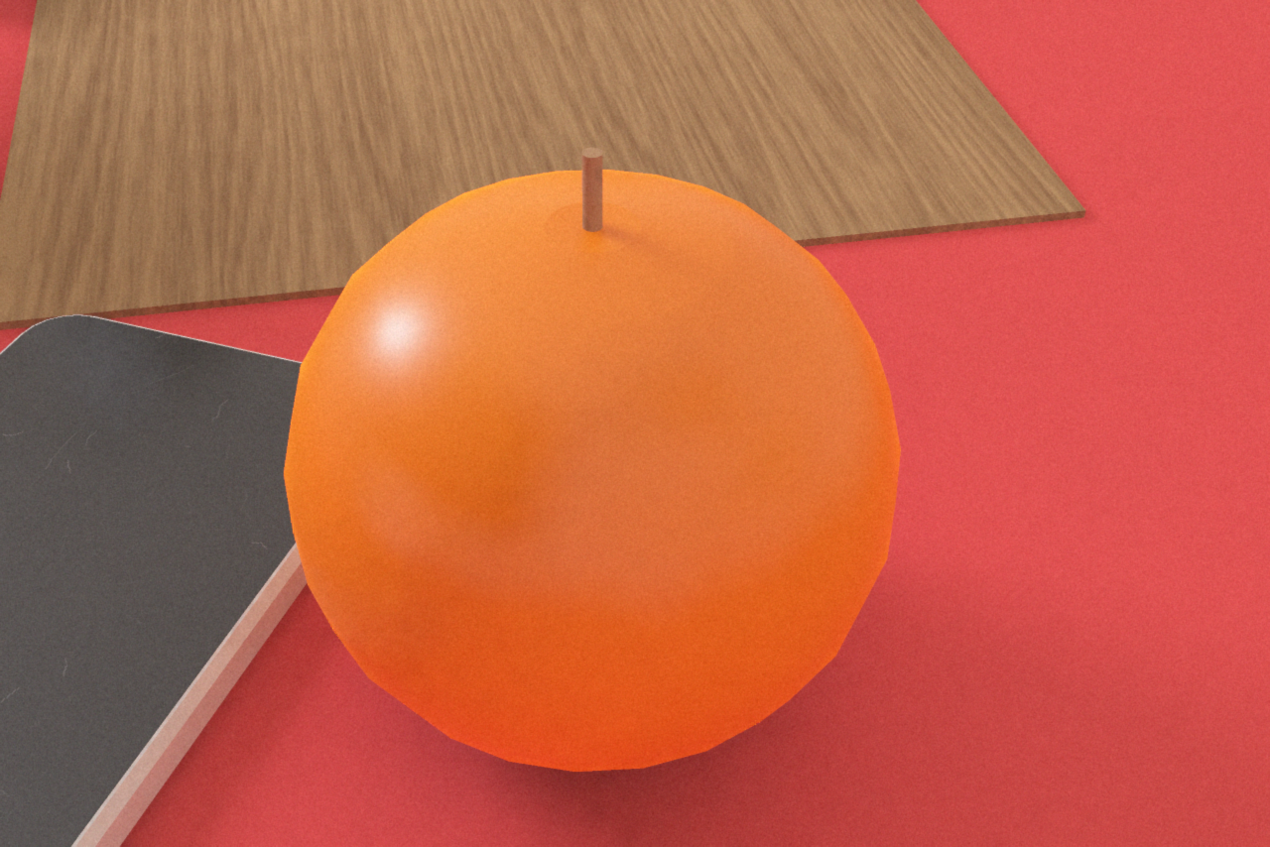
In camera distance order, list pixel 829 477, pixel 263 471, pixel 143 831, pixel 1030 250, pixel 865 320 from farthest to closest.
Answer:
pixel 1030 250 → pixel 865 320 → pixel 263 471 → pixel 143 831 → pixel 829 477

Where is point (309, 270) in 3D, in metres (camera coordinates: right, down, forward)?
(-0.065, -0.031, 0.325)

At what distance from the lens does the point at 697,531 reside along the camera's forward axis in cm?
18.5

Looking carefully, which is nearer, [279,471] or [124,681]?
[124,681]

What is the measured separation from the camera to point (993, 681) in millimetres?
244

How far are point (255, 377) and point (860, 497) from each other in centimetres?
13.0

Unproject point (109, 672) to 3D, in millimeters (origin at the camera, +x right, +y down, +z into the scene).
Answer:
(-75, 35, 232)

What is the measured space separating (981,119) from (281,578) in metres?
0.209

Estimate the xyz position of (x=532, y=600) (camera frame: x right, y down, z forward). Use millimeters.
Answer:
(-12, 20, 185)

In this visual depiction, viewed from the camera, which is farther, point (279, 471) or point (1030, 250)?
point (1030, 250)

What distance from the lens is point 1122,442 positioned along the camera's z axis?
289 millimetres

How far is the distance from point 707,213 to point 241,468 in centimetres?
10.2

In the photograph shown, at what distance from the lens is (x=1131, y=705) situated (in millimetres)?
240

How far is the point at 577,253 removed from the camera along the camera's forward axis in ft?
0.639

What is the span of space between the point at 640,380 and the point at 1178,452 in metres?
0.139

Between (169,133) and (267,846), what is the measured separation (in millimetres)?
201

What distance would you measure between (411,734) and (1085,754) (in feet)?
0.317

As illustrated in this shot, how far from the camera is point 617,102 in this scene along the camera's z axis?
382 mm

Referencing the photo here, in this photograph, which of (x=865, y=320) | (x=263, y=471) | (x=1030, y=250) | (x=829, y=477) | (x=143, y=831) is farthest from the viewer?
(x=1030, y=250)

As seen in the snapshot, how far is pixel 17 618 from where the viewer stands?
0.788 feet

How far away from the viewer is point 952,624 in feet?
0.830

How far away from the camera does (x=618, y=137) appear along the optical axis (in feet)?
1.212
